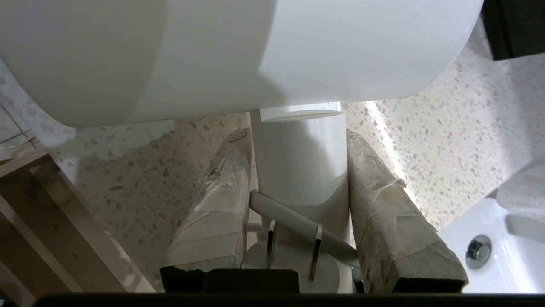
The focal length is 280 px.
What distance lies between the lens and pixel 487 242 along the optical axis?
464 mm

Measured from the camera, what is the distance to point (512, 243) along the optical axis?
1.564 ft

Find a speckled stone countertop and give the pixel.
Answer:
(447, 140)

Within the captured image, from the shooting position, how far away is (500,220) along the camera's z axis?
0.465 meters

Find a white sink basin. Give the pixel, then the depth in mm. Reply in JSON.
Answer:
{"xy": [489, 251], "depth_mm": 468}

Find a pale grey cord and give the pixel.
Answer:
(297, 228)

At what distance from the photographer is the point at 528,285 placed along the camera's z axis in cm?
49.1

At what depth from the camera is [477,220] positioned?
0.451 m

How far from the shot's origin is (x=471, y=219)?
0.448m
